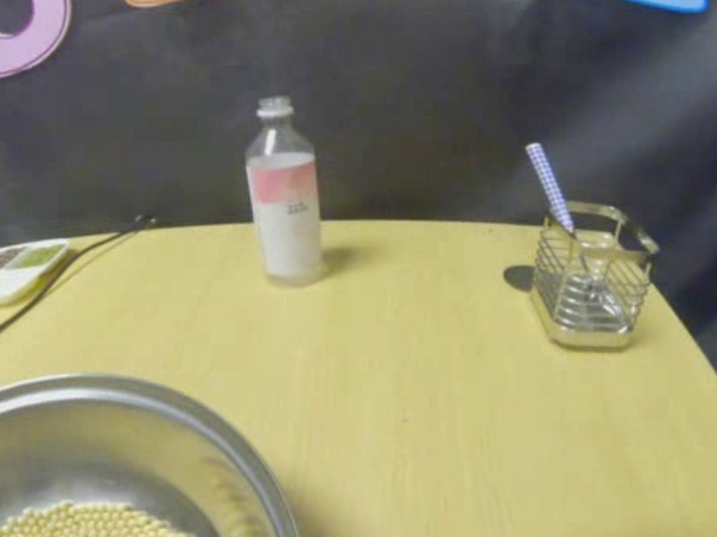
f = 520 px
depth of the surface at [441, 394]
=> 34cm
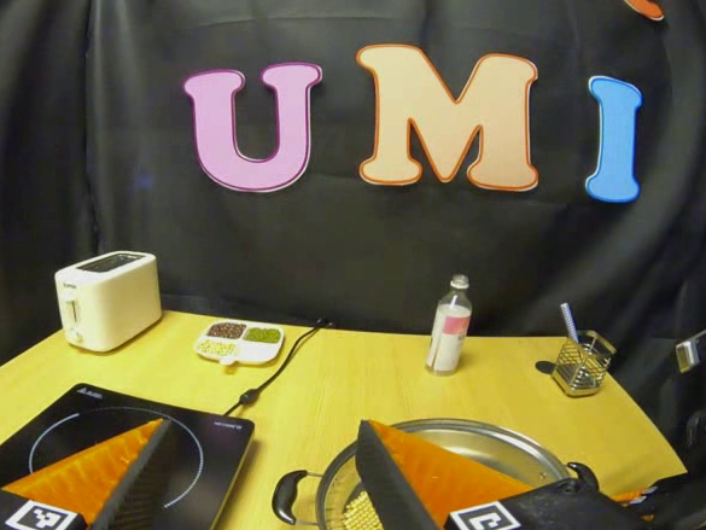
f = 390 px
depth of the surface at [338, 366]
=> 64cm
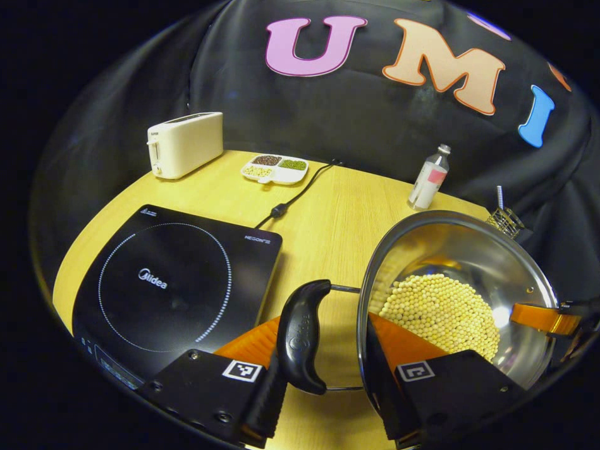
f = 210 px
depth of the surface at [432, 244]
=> 18cm
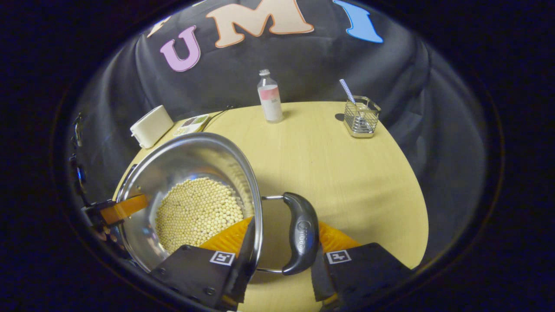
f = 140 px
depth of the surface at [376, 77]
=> 35cm
